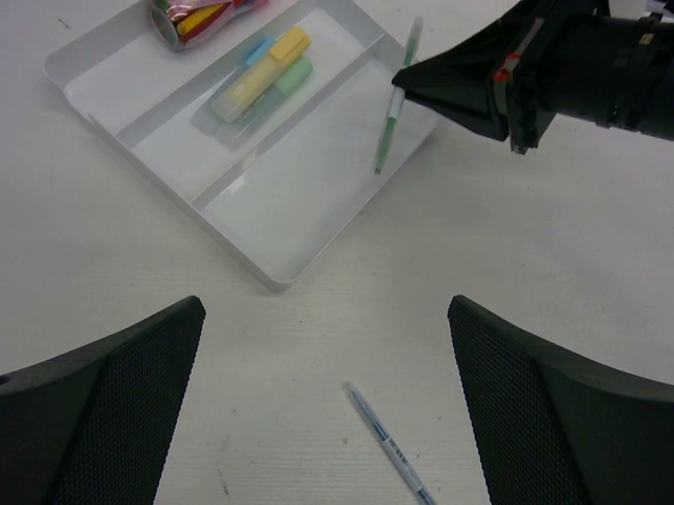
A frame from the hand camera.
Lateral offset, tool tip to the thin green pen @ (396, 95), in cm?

The lateral shift required before the jaws line up with the thin green pen @ (396, 95) is 4.9 cm right.

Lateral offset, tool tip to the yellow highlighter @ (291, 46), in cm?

The lateral shift required before the jaws line up with the yellow highlighter @ (291, 46) is 3.7 cm left.

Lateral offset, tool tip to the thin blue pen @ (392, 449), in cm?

The lateral shift required before the jaws line up with the thin blue pen @ (392, 449) is 4.8 cm right.

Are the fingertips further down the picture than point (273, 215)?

Yes.

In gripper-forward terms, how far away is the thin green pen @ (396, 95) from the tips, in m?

Looking down the gripper's axis, the fingertips are behind the thin green pen @ (396, 95) by 0.210 m.

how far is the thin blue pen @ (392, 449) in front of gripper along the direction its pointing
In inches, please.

The thin blue pen @ (392, 449) lies ahead of the gripper tips, along the gripper axis, by 0.9 in.

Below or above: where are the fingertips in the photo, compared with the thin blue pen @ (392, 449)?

In the photo, the fingertips are above the thin blue pen @ (392, 449).

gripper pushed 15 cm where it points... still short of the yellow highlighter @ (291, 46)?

yes

